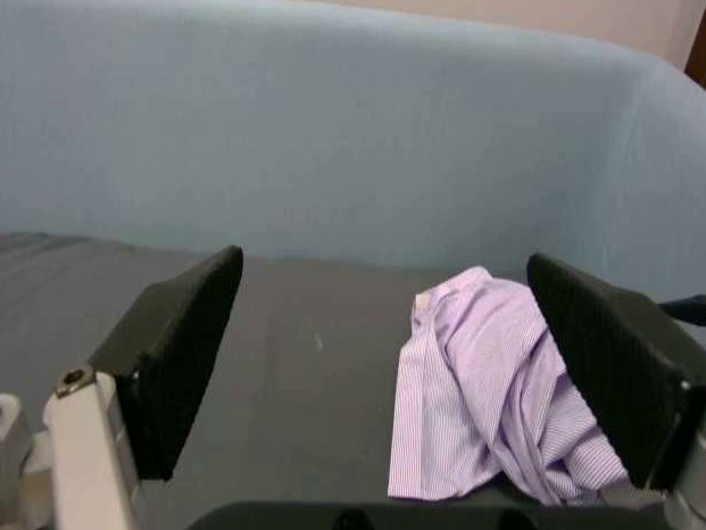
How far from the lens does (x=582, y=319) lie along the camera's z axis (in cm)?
10.0

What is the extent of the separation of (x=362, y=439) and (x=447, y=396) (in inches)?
3.71

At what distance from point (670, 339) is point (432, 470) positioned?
0.948ft

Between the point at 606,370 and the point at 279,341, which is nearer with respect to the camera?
the point at 606,370

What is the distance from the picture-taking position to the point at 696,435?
0.243 ft

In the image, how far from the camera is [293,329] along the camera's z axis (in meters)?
0.495

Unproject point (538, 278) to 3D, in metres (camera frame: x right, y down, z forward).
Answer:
(0.061, 0.003, 0.120)

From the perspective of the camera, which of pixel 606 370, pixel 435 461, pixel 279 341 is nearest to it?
pixel 606 370

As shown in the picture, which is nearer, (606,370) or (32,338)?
(606,370)

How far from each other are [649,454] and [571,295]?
0.035 m

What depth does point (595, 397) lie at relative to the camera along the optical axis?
9.6cm

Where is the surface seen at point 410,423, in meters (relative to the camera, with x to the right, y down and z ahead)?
(0.058, 0.118, 0.366)

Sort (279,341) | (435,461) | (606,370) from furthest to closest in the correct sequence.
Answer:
(279,341) → (435,461) → (606,370)

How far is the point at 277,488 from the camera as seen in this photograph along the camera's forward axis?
332 millimetres

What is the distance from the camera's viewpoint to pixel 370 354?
0.471 meters

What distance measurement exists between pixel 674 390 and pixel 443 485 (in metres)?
0.294

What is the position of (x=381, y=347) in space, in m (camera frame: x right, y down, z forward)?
(0.037, 0.081, 0.481)

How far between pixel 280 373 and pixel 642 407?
1.275 feet

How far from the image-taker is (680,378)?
0.074 metres

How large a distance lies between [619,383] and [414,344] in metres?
0.337

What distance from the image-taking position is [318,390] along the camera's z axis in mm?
417

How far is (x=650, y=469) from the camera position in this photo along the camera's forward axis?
0.262 ft
